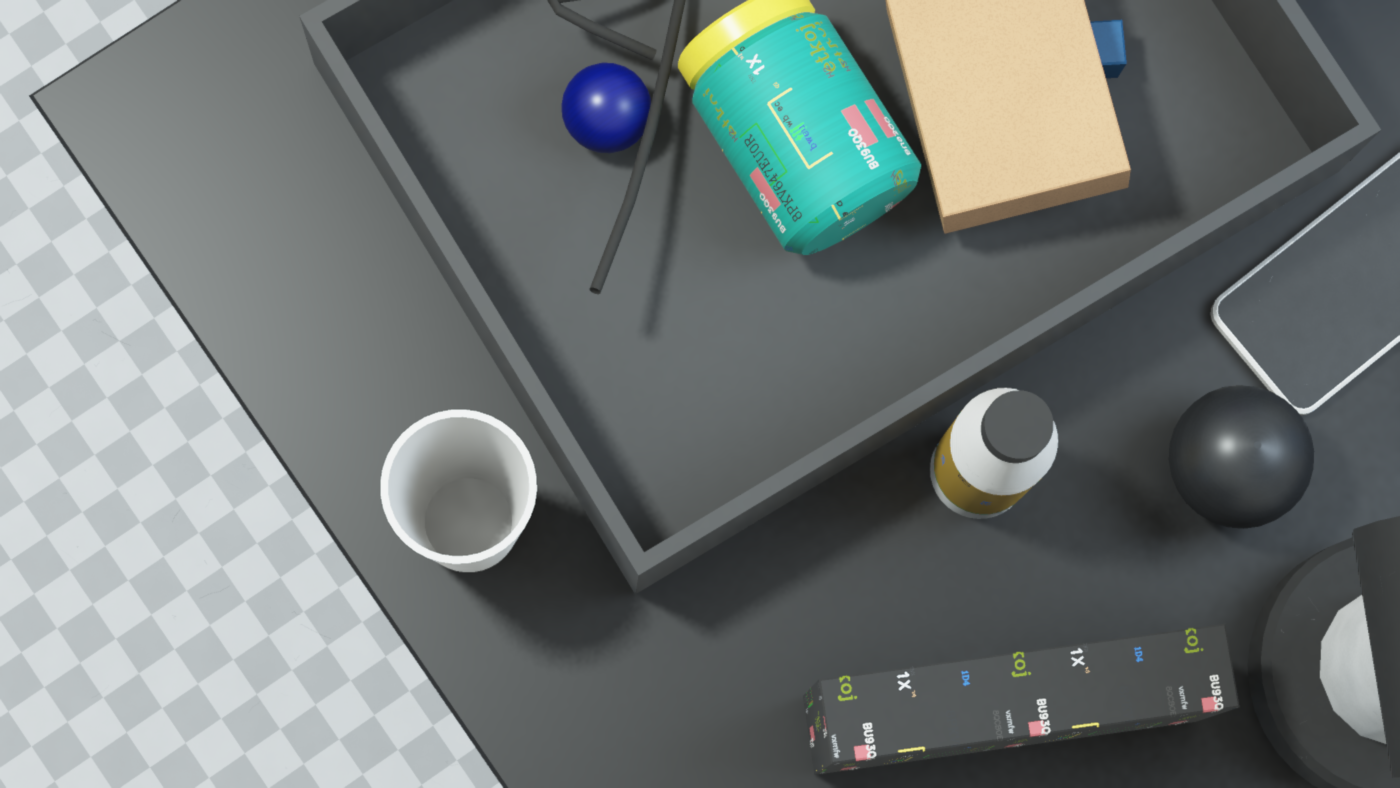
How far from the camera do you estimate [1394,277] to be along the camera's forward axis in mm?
1390

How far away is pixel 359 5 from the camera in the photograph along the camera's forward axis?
1331mm

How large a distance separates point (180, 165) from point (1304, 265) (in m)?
0.541

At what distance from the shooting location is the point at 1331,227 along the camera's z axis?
139.3 centimetres

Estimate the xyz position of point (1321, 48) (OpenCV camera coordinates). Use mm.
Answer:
(288, -160, 1339)

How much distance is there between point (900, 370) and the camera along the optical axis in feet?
4.518

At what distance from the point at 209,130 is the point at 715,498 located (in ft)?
0.986

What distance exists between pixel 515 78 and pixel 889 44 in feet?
0.598

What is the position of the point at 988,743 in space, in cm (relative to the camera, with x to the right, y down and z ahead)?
(12.7, 15.4, 127.0)

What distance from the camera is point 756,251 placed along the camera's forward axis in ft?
4.543

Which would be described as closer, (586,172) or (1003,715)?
(1003,715)

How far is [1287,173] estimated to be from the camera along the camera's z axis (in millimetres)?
1328

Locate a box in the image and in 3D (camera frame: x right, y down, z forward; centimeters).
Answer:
(1019, 699), at (13.9, 13.3, 126.0)

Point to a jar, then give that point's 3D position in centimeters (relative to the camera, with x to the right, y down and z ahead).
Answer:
(798, 122), at (4.5, -12.4, 132.0)

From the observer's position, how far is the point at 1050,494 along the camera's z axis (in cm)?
137.2

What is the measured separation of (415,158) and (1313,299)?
43.6 cm

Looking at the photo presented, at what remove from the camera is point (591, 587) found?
1355 millimetres

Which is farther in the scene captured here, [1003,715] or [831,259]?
[831,259]
